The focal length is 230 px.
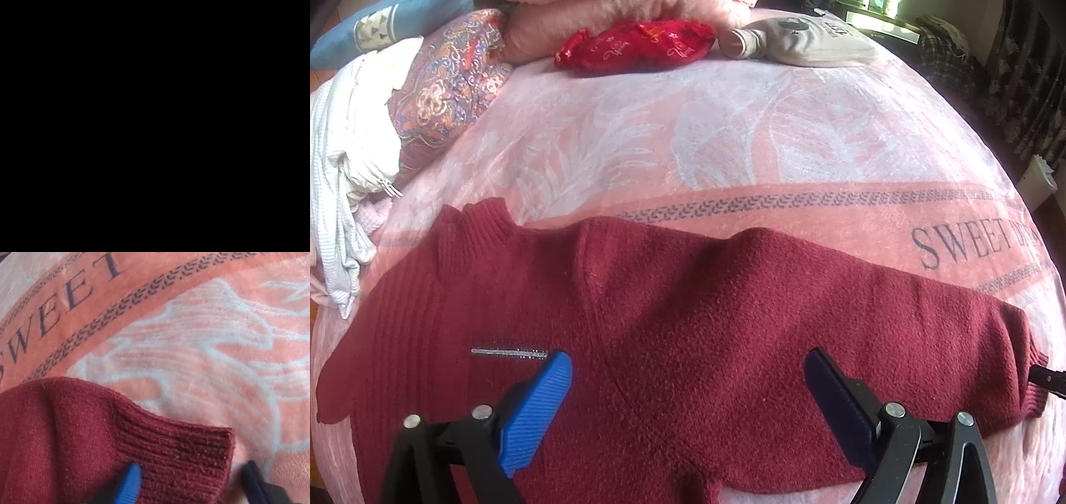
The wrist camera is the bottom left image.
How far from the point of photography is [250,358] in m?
0.118

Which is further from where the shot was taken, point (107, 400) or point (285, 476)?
point (107, 400)

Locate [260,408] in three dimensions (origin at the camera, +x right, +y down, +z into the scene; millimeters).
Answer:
(54, 15, 108)

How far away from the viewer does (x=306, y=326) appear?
0.369 feet

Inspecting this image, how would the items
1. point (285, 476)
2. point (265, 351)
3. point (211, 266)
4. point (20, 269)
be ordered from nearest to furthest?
point (285, 476), point (265, 351), point (211, 266), point (20, 269)

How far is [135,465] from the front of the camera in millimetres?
109

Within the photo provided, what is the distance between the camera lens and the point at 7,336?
0.732ft

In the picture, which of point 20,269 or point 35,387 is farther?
point 20,269

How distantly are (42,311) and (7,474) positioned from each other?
0.494ft

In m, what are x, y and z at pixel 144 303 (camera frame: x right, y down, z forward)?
(-0.008, -0.052, 0.155)

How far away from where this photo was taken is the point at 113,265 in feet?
0.603

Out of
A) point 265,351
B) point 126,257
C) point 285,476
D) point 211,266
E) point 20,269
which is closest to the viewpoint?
point 285,476

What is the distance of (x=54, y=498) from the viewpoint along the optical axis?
0.385ft

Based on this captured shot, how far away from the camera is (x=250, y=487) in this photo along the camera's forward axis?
87 mm

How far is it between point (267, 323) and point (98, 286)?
13.6 centimetres

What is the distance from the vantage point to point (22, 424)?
0.473 feet

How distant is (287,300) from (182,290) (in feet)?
0.228

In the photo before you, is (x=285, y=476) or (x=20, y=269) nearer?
(x=285, y=476)

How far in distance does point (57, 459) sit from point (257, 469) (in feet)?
0.371

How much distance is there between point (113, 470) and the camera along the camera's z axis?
114mm

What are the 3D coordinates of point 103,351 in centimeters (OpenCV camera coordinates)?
(-3.6, -1.8, 15.5)

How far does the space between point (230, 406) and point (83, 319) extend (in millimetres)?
131

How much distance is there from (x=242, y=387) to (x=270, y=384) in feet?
0.050
